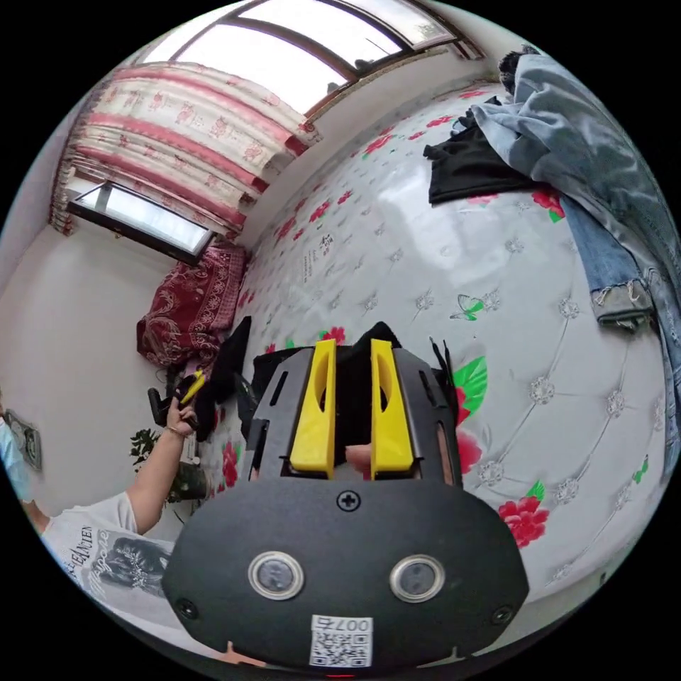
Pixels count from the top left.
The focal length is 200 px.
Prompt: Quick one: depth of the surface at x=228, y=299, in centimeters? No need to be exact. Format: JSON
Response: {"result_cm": 133}

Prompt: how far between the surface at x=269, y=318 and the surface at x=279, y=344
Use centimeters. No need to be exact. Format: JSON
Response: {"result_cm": 20}

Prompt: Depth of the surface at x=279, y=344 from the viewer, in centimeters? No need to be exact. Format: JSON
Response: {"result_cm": 65}

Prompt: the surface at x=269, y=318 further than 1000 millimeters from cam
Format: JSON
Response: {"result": false}

